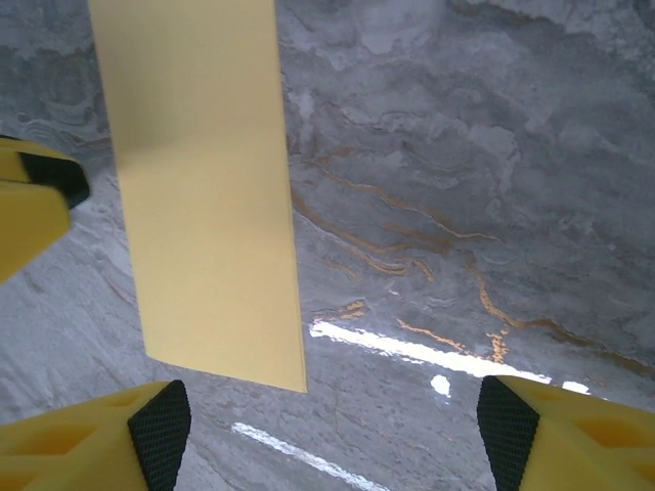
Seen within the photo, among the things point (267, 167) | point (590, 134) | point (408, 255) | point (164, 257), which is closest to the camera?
point (590, 134)

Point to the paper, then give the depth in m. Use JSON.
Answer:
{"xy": [201, 194], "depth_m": 0.165}

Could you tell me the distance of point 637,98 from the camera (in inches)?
3.49

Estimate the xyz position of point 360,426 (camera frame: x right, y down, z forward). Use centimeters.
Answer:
(1.2, 6.6, 14.6)

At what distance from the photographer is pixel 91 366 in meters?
0.244

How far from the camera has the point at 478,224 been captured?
0.111 metres

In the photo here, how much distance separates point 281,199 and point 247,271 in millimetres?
35

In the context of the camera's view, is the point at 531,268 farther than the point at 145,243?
No

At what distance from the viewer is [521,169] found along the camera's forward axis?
0.338 ft

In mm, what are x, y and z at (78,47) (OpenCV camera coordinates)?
(-120, -95, 189)

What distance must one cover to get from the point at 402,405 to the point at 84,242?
0.623 ft

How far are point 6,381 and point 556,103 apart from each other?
41.6 centimetres

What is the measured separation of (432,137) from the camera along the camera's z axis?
0.371 ft

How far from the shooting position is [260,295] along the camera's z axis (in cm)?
15.9

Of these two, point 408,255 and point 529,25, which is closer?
point 529,25

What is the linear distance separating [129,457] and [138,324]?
15.3 cm

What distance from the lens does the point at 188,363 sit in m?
0.192

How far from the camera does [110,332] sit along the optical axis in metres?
0.225
